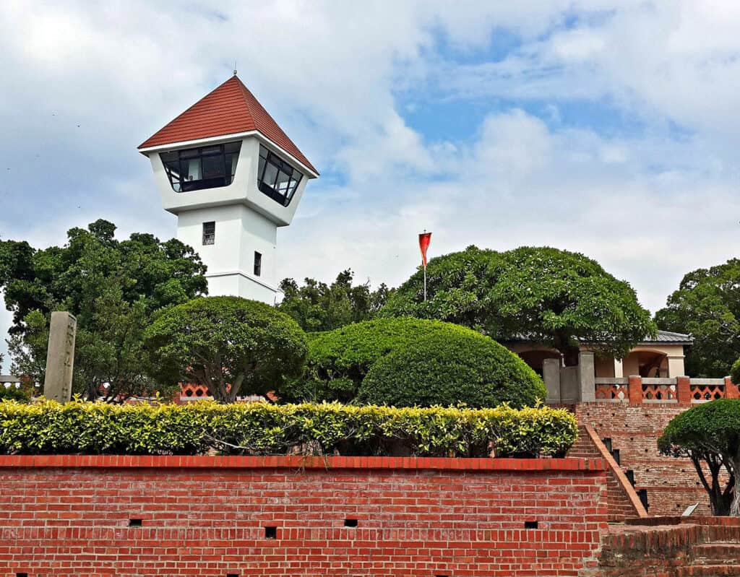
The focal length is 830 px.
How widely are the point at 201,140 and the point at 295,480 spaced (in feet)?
97.1

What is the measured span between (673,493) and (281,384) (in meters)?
10.1

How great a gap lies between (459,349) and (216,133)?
27.0 metres

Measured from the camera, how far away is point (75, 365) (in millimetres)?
16359

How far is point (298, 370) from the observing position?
1496 cm

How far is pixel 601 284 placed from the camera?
23938mm

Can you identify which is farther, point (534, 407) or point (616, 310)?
point (616, 310)

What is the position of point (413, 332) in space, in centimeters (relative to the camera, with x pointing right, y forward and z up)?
(81, 1527, -81)

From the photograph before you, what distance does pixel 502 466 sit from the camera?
878 cm

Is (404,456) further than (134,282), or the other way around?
(134,282)

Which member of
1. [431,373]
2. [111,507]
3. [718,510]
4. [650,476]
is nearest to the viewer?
[111,507]

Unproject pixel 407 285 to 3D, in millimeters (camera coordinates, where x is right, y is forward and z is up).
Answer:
(1201, 26703, 93)

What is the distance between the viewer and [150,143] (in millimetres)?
37562

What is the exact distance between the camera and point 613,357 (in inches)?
1003

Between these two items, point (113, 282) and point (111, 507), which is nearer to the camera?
point (111, 507)

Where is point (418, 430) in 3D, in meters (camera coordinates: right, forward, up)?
(0.53, 9.21, -1.58)

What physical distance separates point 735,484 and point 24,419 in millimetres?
12463

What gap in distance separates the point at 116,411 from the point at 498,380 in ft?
17.0

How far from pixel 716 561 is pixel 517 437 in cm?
340

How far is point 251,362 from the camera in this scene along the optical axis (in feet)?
47.8

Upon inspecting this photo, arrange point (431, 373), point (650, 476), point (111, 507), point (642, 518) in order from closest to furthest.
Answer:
point (111, 507), point (431, 373), point (642, 518), point (650, 476)

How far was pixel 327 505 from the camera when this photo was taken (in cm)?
872

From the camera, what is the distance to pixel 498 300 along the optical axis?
24.2 meters
